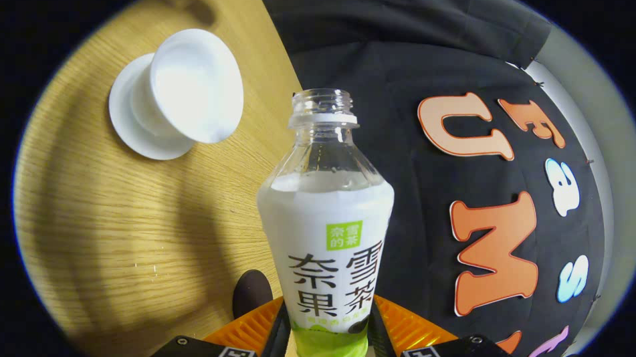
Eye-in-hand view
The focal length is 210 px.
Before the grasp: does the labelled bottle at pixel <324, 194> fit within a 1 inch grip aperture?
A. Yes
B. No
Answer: B
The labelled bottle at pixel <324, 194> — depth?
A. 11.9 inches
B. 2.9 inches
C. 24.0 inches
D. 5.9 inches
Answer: B
